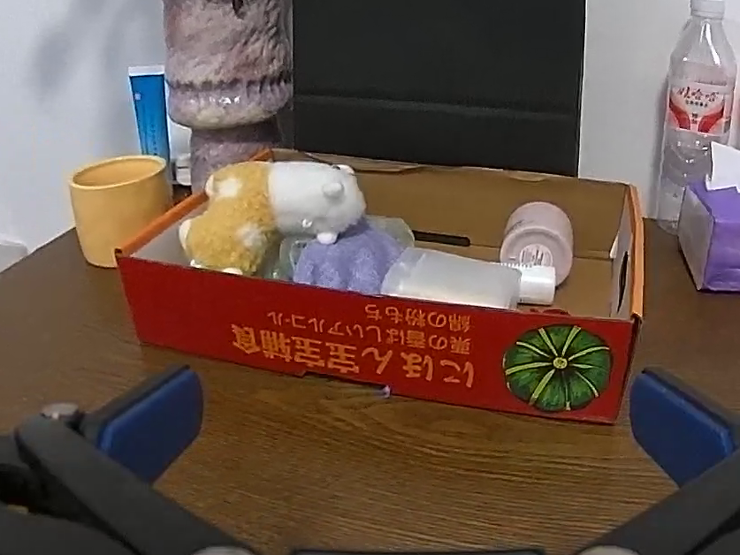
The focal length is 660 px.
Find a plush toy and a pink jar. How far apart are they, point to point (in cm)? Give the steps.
Plush toy: pixel (278, 211), depth: about 47.3 cm
Pink jar: pixel (538, 233), depth: about 48.6 cm
Offset across the image: about 19.3 cm
Depth offset = 48.6 - 47.3 = 1.3 cm
Distance = sqrt(offset across the image^2 + depth offset^2) = sqrt(19.3^2 + 1.3^2) = 19.3 cm
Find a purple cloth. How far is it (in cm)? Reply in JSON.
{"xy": [344, 262], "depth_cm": 46.5}
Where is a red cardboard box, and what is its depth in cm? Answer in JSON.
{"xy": [392, 345], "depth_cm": 37.0}
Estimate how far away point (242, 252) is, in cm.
44.6
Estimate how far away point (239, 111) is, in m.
0.617
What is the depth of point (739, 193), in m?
0.501
